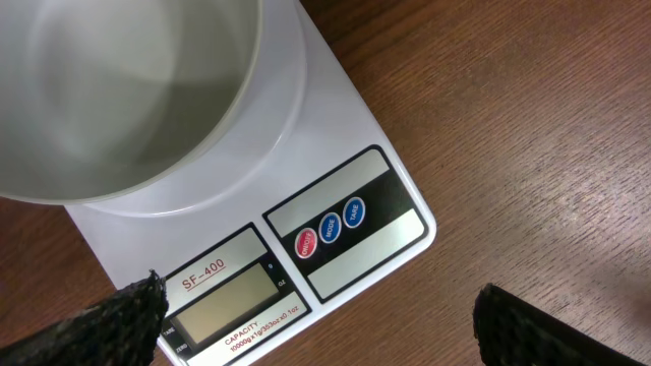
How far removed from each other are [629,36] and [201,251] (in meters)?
0.273

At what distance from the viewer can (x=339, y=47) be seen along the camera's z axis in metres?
0.190

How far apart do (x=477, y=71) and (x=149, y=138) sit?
17.9 cm

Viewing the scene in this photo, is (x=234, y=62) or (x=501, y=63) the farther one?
(x=501, y=63)

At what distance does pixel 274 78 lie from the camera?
0.492ft

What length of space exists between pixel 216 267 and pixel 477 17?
20.3cm

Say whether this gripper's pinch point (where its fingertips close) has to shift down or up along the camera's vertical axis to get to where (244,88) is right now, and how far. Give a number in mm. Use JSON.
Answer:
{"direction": "up", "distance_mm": 63}

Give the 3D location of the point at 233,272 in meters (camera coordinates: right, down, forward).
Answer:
(-0.046, 0.045, 0.165)

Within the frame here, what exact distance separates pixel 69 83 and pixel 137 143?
0.137 feet

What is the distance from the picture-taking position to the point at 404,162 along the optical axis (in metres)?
0.190

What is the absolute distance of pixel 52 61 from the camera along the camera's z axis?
0.467ft

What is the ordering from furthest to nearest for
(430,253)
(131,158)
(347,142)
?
(430,253) > (347,142) > (131,158)

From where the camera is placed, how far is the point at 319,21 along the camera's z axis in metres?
0.190

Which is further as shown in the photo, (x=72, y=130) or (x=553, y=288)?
(x=553, y=288)

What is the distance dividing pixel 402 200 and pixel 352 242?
3.3 cm

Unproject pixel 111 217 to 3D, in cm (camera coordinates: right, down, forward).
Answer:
(-10.4, 1.6, 15.9)

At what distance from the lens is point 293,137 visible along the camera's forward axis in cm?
16.4

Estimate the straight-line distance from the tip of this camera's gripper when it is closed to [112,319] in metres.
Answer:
0.052

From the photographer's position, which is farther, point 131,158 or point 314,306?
point 314,306

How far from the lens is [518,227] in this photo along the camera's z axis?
191 millimetres

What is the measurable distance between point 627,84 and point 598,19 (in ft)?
0.139

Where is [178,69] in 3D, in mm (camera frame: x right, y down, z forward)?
(-65, -50, 146)

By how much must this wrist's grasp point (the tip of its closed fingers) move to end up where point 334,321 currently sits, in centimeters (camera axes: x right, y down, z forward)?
(0.5, 4.4, 9.0)

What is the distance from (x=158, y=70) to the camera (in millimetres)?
146

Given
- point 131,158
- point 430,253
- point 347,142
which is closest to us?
point 131,158

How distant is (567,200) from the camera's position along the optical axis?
0.629ft

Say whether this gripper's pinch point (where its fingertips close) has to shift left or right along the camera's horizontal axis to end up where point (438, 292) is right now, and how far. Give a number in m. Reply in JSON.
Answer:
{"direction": "right", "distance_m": 0.065}
